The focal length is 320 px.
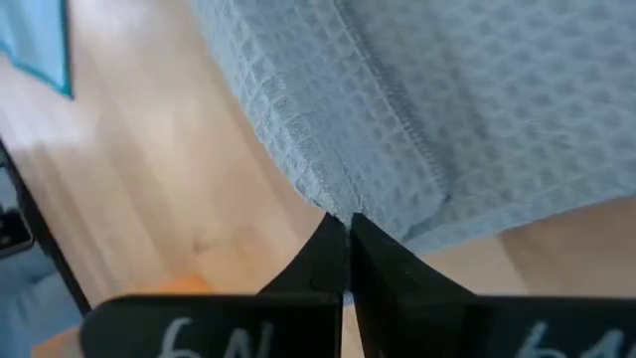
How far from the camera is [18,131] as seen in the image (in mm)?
314

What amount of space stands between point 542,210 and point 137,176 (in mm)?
247

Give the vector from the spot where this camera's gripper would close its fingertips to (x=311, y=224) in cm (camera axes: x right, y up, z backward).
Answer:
(-1.3, -0.4, -5.8)

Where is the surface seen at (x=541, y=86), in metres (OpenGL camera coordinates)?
(0.074, 0.031, -0.105)

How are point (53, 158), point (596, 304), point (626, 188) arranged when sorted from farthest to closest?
point (53, 158) > point (626, 188) > point (596, 304)

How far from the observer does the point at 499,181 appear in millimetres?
117

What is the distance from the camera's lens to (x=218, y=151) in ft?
0.62

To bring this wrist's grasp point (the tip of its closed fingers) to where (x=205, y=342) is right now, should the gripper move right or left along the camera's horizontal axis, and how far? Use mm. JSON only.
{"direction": "left", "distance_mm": 24}

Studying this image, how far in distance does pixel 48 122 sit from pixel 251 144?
234mm

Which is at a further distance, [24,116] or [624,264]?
[24,116]

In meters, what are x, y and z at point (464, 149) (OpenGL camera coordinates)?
(0.056, 0.012, -0.121)

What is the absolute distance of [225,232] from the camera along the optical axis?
0.20m

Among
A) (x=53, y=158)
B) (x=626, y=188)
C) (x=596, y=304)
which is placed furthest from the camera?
(x=53, y=158)

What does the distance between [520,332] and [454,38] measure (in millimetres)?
108

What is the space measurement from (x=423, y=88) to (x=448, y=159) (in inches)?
1.15

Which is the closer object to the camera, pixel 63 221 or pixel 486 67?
pixel 486 67

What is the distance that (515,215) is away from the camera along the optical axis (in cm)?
11.6

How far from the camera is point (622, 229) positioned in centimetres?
10.3

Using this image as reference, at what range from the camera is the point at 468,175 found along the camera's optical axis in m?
0.12

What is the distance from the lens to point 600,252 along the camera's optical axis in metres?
0.11

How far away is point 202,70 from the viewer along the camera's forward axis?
0.581 ft

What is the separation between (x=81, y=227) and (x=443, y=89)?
34.0cm

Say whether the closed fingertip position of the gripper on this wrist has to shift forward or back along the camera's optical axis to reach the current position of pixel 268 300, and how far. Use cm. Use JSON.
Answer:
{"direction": "back", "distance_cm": 7.4}

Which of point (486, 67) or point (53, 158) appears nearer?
point (486, 67)

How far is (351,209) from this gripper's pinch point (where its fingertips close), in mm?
9

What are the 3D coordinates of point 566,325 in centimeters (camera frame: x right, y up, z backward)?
(2.7, -1.6, -3.4)

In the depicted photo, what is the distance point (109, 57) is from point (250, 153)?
0.13 meters
